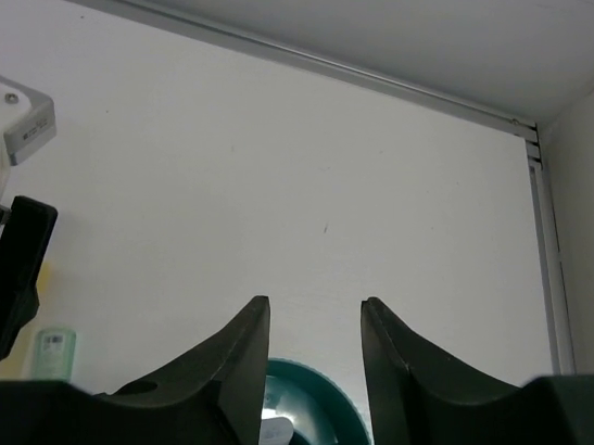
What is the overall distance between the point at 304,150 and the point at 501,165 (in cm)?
27.0

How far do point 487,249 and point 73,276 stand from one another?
1.425 ft

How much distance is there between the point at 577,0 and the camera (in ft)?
1.596

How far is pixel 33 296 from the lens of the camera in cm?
31.1

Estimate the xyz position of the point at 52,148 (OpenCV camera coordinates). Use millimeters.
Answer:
(-237, -72, 430)

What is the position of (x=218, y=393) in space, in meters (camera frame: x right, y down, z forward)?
(-0.013, 0.029, 0.071)

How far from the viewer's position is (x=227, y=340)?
0.102 m

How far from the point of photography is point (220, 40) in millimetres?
559

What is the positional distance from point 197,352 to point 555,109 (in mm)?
693

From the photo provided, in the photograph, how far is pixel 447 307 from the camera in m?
0.446

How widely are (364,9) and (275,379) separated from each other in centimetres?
45.7

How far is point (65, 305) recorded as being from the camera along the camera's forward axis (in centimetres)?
36.8

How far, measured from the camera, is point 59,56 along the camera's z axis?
0.479 meters

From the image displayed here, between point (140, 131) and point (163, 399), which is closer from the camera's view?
point (163, 399)

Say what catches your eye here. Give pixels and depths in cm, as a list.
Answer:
- raised back rail (293, 54): 57.9 cm

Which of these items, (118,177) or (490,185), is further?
(490,185)

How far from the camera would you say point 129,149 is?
447 millimetres

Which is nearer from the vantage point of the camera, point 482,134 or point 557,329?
point 557,329
